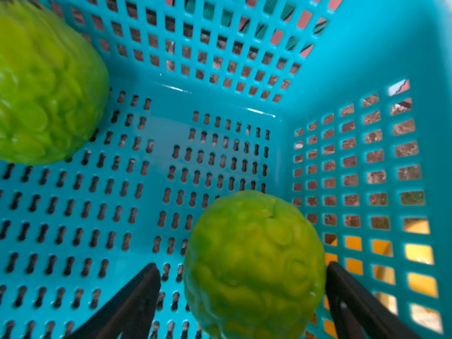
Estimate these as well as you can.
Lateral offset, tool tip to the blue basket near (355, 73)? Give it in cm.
Right: 6.9cm.
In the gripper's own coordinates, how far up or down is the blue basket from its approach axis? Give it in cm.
Up: 8.2cm.
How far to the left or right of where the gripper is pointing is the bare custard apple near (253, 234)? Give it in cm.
Right: 0.5cm.
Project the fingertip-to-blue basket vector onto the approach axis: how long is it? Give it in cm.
6.2cm.
